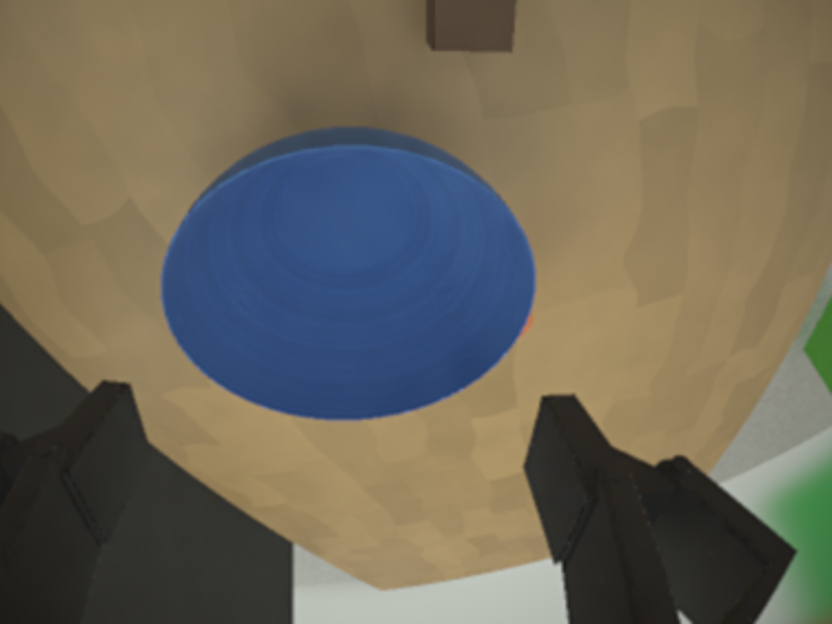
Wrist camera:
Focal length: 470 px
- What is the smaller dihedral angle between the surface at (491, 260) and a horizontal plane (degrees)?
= 64
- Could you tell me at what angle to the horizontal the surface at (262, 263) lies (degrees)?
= 48
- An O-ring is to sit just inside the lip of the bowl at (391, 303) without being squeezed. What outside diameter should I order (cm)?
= 15.9
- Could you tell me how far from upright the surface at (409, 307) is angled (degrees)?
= 37
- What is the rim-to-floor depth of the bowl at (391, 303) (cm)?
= 7.7
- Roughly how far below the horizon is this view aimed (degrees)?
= 43
